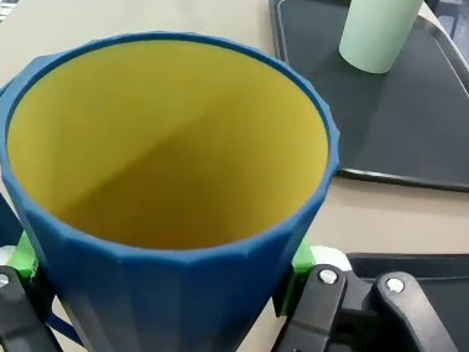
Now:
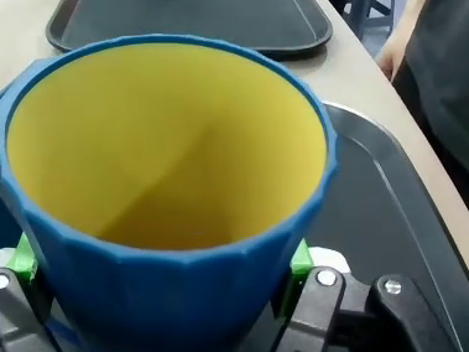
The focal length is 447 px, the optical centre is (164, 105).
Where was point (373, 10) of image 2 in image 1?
hidden
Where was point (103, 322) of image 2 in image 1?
on the gripper
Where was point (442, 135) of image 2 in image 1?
out of view
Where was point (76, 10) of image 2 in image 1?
hidden
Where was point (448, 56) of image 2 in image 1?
out of view
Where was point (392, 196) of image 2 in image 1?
out of view
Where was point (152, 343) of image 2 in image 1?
on the gripper
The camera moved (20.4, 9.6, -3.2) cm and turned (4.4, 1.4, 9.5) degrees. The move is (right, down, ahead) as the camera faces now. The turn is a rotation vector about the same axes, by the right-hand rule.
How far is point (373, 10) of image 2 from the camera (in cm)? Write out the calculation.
Match in image 1: hidden, so can't triangulate
Depth: about 227.8 cm
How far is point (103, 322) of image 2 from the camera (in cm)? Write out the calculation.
Match in image 1: it moves with the camera, so can't triangulate
Depth: about 9.2 cm
